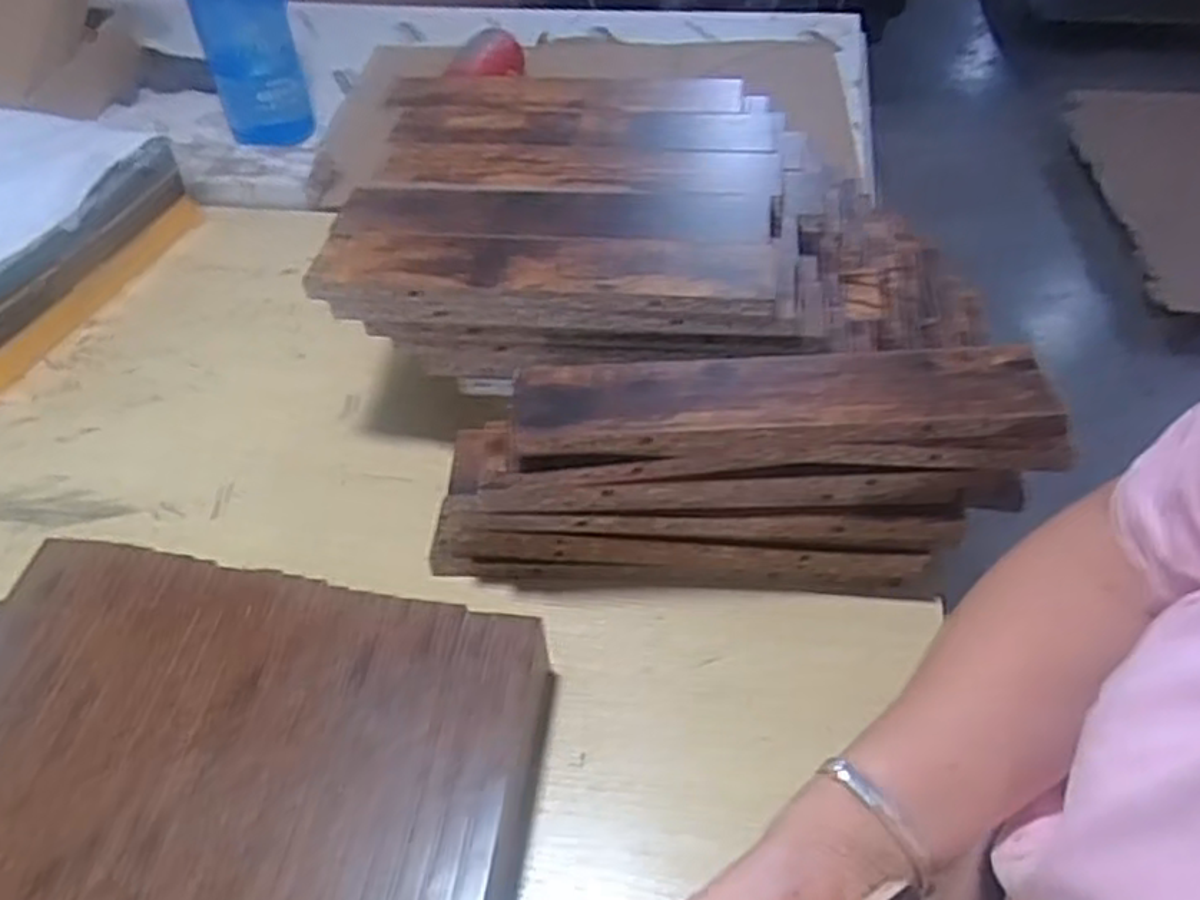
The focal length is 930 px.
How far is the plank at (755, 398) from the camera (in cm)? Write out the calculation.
Edges: (514, 405), (1063, 405)
Actual size ≈ 32.7 cm
Apparent size = 1063 − 514 = 549 px
Depth = focal length × actual size ÷ apparent size = 930 × 32.7 ÷ 549 = 55.4 cm
